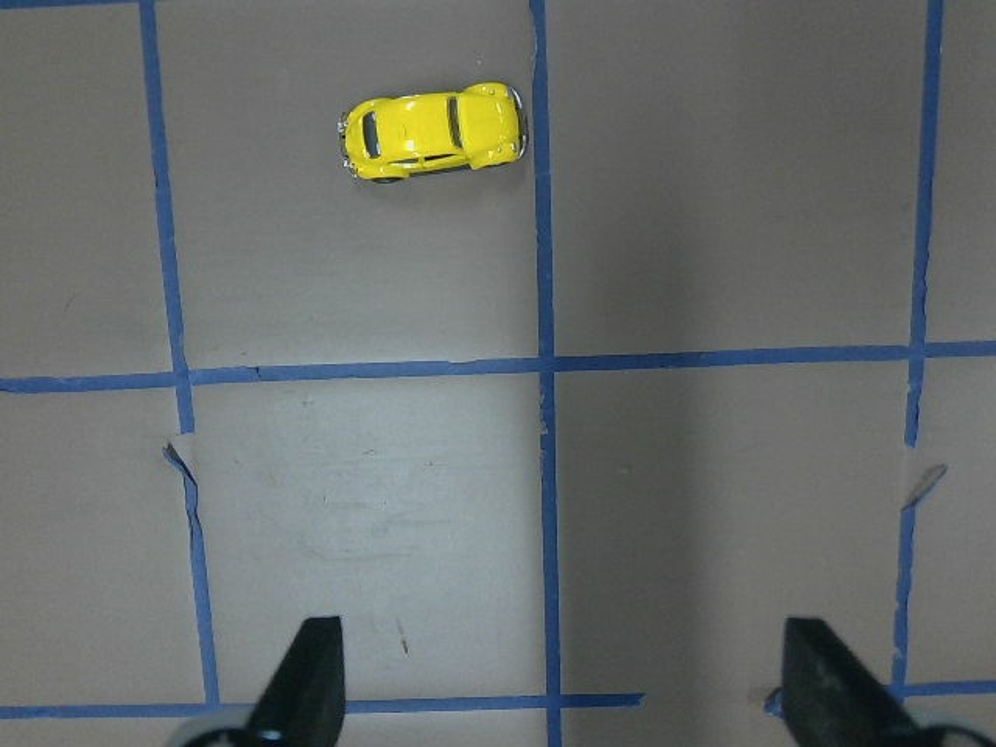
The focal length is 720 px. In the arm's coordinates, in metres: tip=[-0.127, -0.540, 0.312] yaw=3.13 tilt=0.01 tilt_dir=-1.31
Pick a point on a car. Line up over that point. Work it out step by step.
Car: pixel (472, 128)
Going straight down, the gripper lands at: (526, 414)
Error right in the picture: about -0.029 m
Error up in the picture: about 0.177 m
Picture right, in the arm's axes = (cos(yaw), sin(yaw)) = (cos(3.13), sin(3.13)) = (-1.000, 0.012)
Picture up, in the arm's axes = (-sin(yaw), cos(yaw)) = (-0.012, -1.000)
Move = error right * picture right + error up * picture up = -0.029 * (-1.000, 0.012) + 0.177 * (-0.012, -1.000) = (0.027, -0.177) m
Goal = tip + move = (-0.127, -0.540) + (0.027, -0.177) = (-0.100, -0.717) m
Length of the move = sqrt(0.027^2 + (-0.177)^2) = 0.179 m
Lined up already (within 0.02 m)? 0.179 >= 0.02, so no
